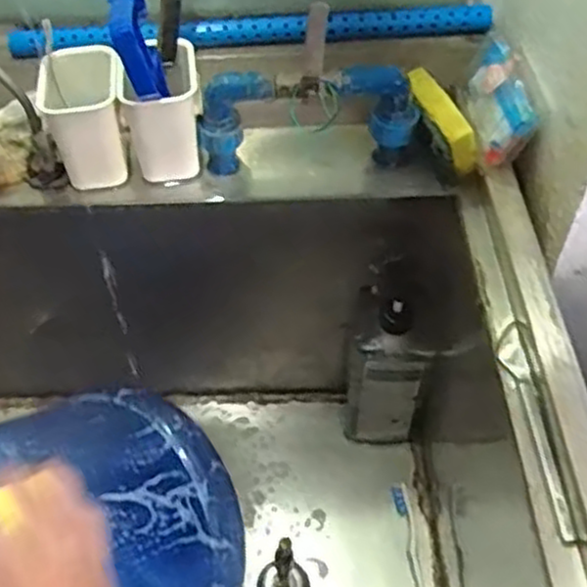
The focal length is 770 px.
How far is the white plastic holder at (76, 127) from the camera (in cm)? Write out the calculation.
Edges: (73, 47), (87, 191)
Actual size ≈ 13.8 cm
Apparent size = √((87 - 73)² + (191 - 47)²) = 145 px
Distance from the camera = focal length · actual size / apparent size = 770 · 13.8 / 145 = 73.3 cm
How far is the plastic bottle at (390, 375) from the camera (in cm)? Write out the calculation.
Edges: (404, 298), (371, 444)
Actual size ≈ 17.2 cm
Apparent size = √((404 - 371)² + (444 - 298)²) = 150 px
Distance from the camera = focal length · actual size / apparent size = 770 · 17.2 / 150 = 88.3 cm
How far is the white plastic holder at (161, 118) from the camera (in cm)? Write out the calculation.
Edges: (178, 40), (197, 176)
Actual size ≈ 13.0 cm
Apparent size = √((197 - 178)² + (176 - 40)²) = 137 px
Distance from the camera = focal length · actual size / apparent size = 770 · 13.0 / 137 = 73.1 cm
